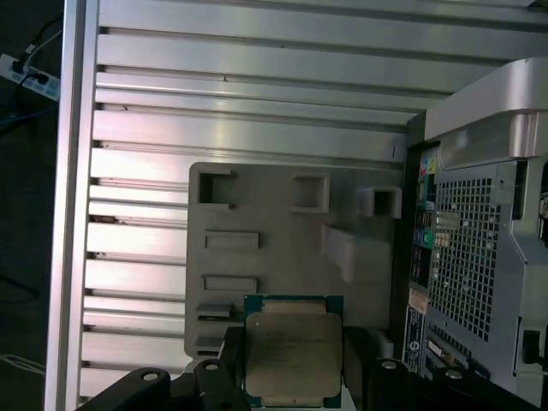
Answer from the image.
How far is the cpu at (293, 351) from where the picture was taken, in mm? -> About 150 mm from the camera.
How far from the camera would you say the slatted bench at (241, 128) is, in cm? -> It's 35.8 cm away.
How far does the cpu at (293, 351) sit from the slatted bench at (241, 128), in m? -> Around 0.259 m.
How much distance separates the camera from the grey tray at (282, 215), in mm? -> Depth: 354 mm.
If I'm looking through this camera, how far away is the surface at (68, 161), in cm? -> That's 35.5 cm.
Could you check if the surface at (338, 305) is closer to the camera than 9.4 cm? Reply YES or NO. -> NO
